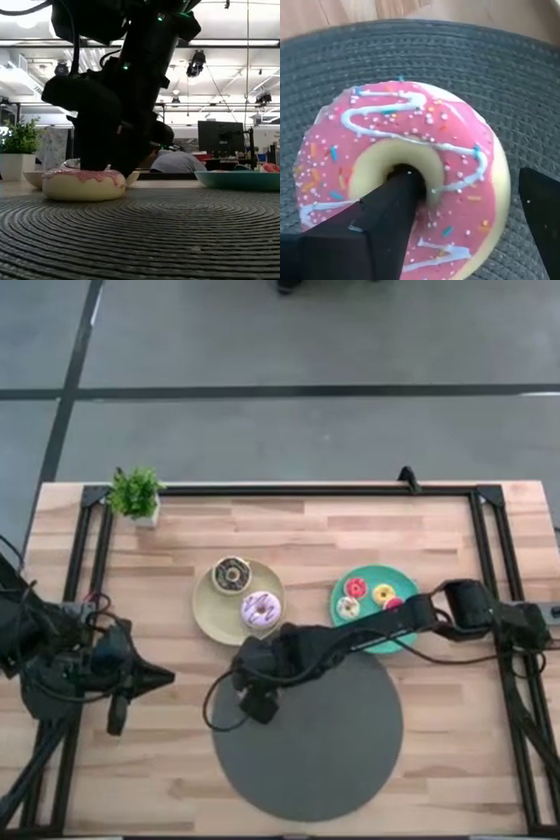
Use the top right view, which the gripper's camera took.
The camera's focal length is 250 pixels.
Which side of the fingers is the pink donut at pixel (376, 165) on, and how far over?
Left by 4.2 centimetres.
